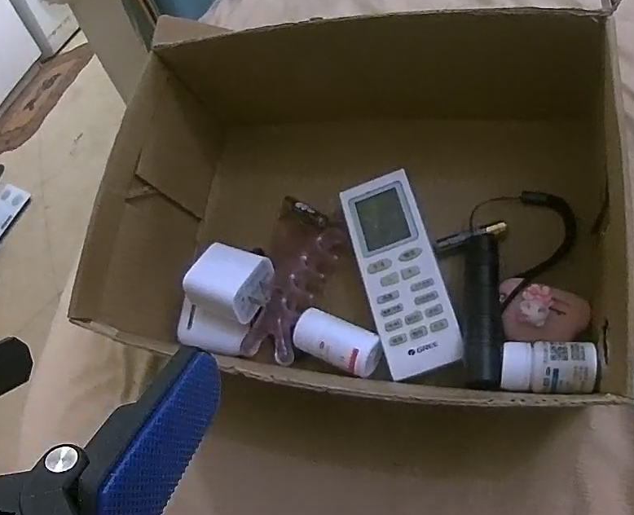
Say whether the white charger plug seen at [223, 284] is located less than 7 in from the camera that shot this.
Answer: no
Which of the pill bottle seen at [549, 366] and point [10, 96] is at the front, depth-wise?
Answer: the pill bottle seen at [549, 366]
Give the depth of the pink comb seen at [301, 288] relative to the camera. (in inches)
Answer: around 12 in
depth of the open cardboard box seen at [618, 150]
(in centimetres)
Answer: around 17 cm
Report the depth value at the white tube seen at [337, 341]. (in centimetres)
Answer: around 27 cm
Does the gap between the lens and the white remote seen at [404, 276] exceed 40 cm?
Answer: no
